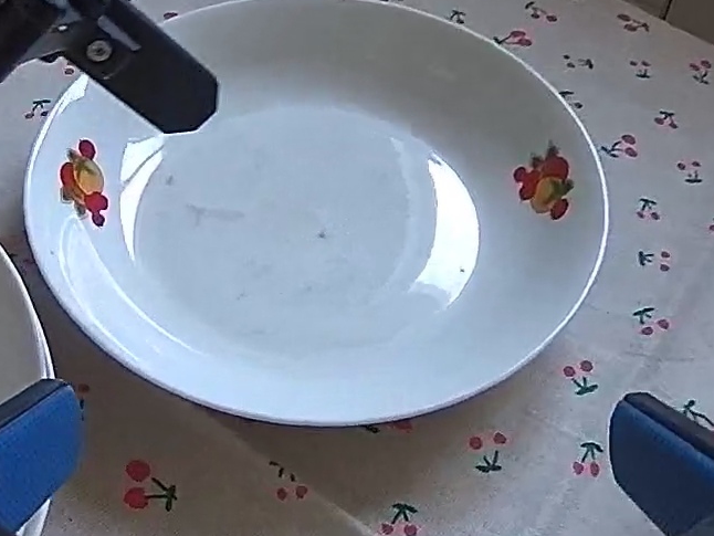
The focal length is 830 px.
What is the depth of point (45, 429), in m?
0.112
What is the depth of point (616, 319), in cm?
25.2
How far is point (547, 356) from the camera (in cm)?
24.2
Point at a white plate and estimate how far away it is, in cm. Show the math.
Position in the image: (335, 254)
Opposite edges: (25, 210), (607, 210)
Apparent span = 607 − 25 = 582 px
Real span ≈ 17.2 cm
Distance from the camera = focal length × real span ÷ apparent span = 830 × 17.2 ÷ 582 = 24.5 cm
